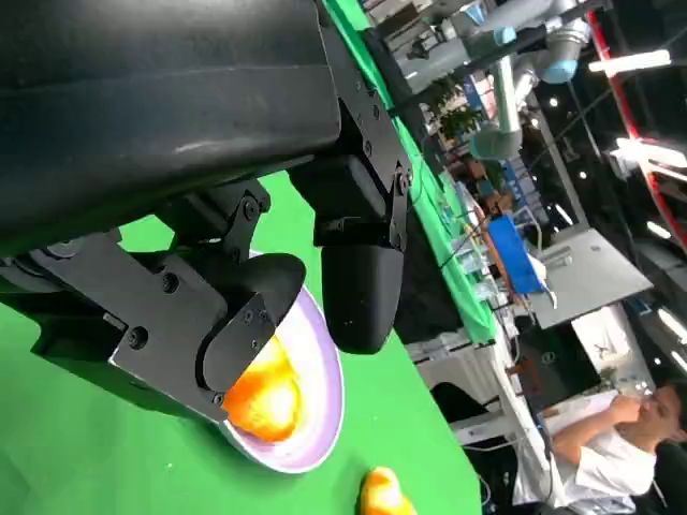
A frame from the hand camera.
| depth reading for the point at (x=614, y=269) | 1.44 m |
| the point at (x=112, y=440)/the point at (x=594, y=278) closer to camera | The point at (x=112, y=440) |
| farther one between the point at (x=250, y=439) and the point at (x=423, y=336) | The point at (x=423, y=336) |
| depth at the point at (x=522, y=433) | 1.35 m |
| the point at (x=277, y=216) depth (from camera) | 0.53 m |
